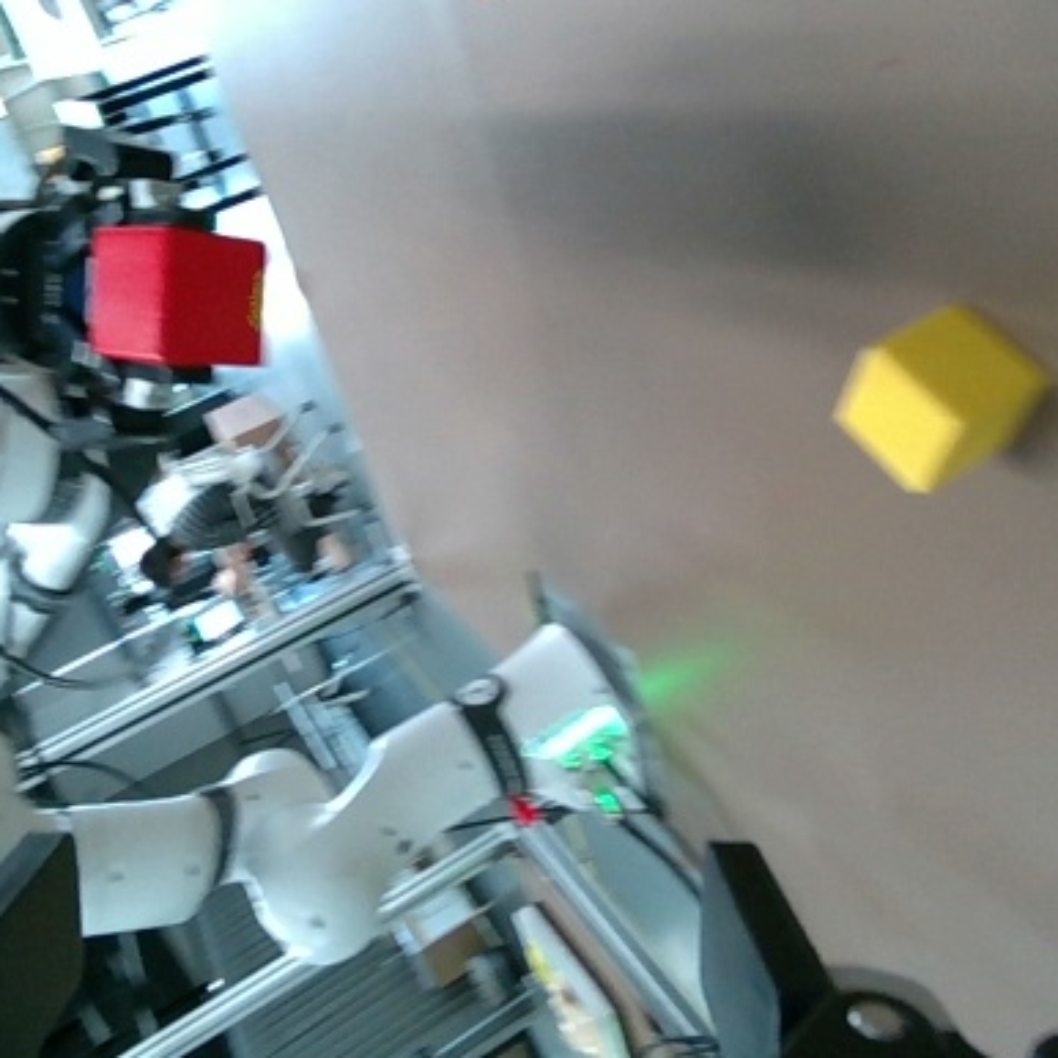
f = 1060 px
The red block at x=176, y=294 sits 377 millimeters from the camera.
In camera coordinates, the yellow cube at x=938, y=393 has a depth of 404 millimeters.
The width of the yellow cube at x=938, y=393 is 67 millimeters.
